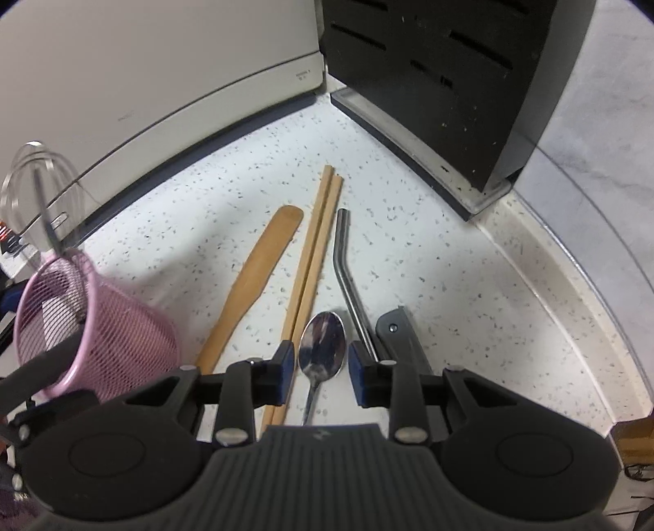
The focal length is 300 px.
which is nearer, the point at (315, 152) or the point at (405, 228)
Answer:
the point at (405, 228)
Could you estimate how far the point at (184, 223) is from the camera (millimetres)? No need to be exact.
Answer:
254 mm
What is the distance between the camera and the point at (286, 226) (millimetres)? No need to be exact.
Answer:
240 mm
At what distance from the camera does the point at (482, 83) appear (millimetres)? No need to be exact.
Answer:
108 mm
